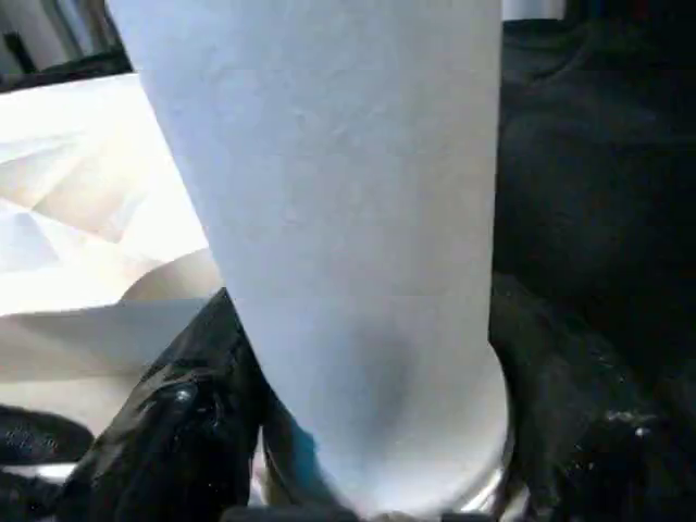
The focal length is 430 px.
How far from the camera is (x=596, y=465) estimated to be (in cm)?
6.5

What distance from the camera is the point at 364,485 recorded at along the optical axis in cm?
7.9

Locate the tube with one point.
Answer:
(336,219)

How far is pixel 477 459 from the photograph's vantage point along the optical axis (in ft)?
0.261

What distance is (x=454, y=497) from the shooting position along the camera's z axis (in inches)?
3.11

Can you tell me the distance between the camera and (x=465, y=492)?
7.9 centimetres

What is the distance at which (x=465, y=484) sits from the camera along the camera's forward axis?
79mm

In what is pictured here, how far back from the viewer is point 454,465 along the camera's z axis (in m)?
0.079
